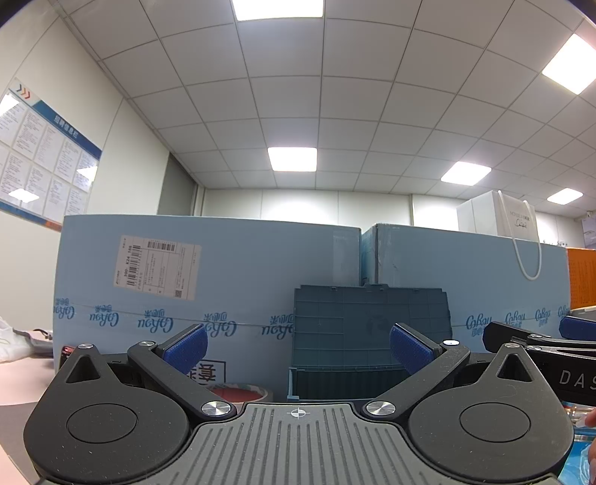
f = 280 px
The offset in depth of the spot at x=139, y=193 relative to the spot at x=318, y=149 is -0.55 m.
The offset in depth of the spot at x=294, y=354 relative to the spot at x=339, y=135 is -2.61 m.
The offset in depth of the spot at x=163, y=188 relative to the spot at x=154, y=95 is 1.04 m.
